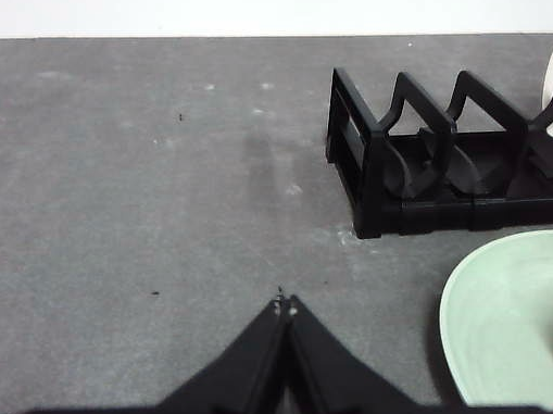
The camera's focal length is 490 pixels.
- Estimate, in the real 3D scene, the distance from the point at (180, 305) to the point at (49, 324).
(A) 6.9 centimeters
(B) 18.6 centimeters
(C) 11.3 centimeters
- (A)
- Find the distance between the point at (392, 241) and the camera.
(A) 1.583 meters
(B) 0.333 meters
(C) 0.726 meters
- (B)
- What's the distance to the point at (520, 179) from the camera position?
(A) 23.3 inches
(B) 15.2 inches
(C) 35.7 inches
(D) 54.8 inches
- (B)
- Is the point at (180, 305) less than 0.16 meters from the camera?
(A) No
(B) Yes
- (A)
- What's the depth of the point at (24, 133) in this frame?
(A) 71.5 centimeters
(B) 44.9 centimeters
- (B)
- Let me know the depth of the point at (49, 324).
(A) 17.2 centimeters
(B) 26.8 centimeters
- (B)
